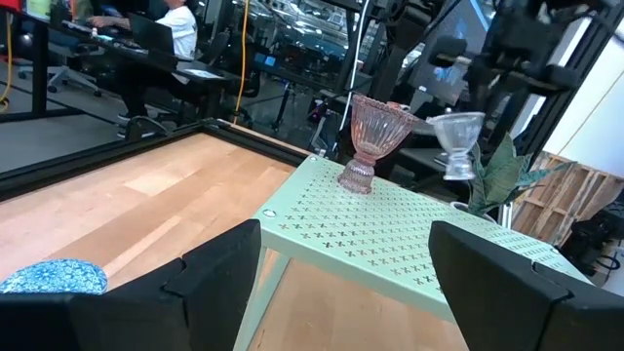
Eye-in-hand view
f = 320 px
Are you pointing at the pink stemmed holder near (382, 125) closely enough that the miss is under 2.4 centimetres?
no
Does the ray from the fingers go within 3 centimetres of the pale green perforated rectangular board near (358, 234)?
no
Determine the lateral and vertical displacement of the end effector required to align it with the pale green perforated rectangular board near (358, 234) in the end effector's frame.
right by 2.2 centimetres; down by 6.6 centimetres
